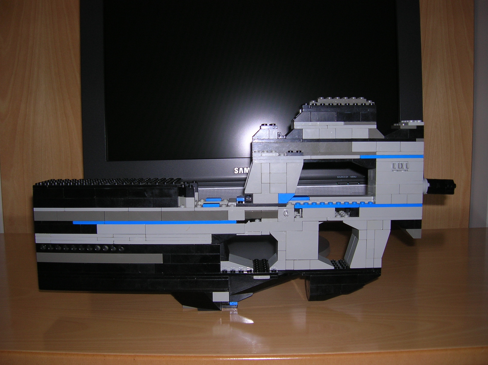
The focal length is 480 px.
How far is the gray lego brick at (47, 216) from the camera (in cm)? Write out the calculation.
Edges: (34, 215), (57, 215)
Physical span ≈ 2.2 cm
Span in the image = 57 - 34 = 23 px
Depth = focal length * physical span / span in the image = 480 * 2.2 / 23 = 45.9 cm
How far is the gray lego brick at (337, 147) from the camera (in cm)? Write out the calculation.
Edges: (318, 147), (352, 147)
Physical span ≈ 3.2 cm
Span in the image = 352 - 318 = 34 px
Depth = focal length * physical span / span in the image = 480 * 3.2 / 34 = 45.2 cm
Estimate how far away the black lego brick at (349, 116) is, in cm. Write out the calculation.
Edges: (336, 116), (360, 116)
Physical span ≈ 2.3 cm
Span in the image = 360 - 336 = 24 px
Depth = focal length * physical span / span in the image = 480 * 2.3 / 24 = 46.0 cm
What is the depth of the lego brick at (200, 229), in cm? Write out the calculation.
Edges: (145, 229), (244, 228)
Physical span ≈ 9.6 cm
Span in the image = sqrt((244 - 145)^2 + (229 - 228)^2) = 99 px
Depth = focal length * physical span / span in the image = 480 * 9.6 / 99 = 46.5 cm
